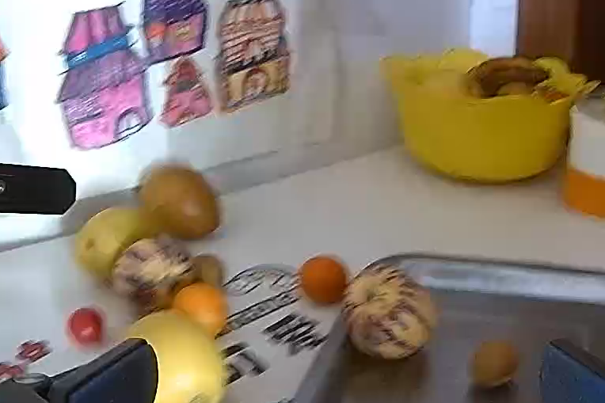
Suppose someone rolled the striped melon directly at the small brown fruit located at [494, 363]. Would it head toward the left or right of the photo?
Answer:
Right
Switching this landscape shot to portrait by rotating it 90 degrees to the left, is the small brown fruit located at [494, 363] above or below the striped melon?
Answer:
Above
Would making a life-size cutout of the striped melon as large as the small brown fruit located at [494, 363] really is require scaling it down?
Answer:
Yes
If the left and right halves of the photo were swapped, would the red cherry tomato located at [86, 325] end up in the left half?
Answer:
No
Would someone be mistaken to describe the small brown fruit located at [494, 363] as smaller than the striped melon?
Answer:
No
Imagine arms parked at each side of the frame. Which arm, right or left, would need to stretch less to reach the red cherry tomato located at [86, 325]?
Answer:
Left
